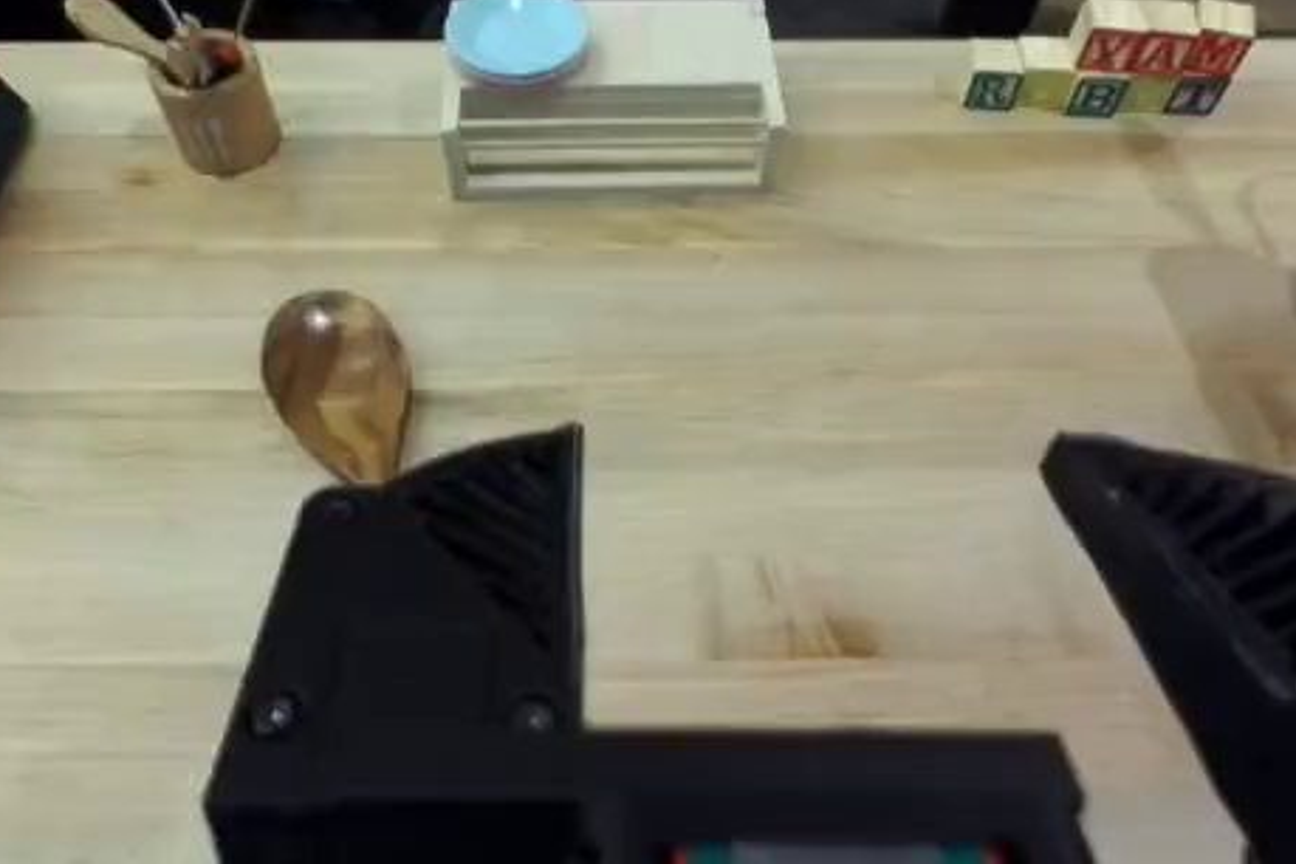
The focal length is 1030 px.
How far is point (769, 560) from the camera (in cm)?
46.1
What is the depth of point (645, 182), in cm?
58.1
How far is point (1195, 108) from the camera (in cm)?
62.3
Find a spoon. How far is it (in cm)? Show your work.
Position in the image: (334, 365)
Endpoints: (283, 418), (404, 357)
Size in pixels = √((404 - 283)² + (418 - 357)²) = 136 px
Actual size ≈ 6.3 cm
Depth = focal length · actual size / size in pixels = 1030 · 6.3 / 136 = 47.7 cm
